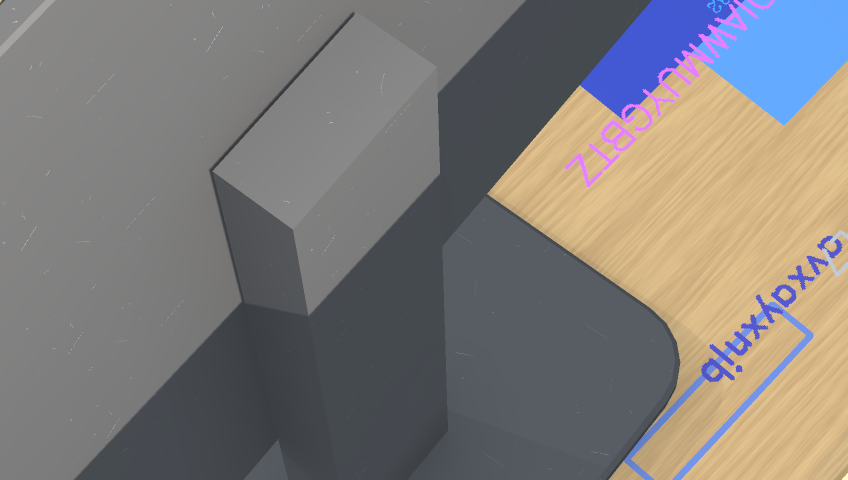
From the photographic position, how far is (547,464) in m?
0.784

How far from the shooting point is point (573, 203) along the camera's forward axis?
83.6 cm

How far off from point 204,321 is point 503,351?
0.225 metres

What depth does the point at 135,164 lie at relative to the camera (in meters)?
0.497

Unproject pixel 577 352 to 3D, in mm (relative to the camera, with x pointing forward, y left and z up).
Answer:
(801, -55, -40)

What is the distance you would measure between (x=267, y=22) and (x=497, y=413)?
0.308 metres

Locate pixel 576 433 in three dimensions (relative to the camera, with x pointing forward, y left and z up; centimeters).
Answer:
(78.8, -5.4, -6.8)

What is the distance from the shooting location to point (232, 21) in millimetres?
495

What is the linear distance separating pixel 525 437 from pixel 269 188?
0.918 ft

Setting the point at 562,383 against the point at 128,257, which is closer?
the point at 128,257

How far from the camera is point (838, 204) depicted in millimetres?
833

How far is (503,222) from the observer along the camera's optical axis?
822 mm

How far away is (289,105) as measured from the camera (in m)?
0.540

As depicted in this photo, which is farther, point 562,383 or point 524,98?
point 562,383

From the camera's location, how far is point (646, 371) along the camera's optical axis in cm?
79.7

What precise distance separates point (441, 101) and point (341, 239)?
0.103m

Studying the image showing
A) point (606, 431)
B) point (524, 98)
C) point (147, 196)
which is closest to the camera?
point (147, 196)

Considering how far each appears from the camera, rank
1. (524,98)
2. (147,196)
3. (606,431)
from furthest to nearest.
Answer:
(606,431), (524,98), (147,196)

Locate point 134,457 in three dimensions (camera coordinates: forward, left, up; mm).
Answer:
(613, 80, -60)

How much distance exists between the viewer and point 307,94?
1.774 ft

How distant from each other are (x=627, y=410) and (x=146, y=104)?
13.68 inches

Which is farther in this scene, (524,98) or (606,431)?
(606,431)

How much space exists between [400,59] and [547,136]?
0.308m
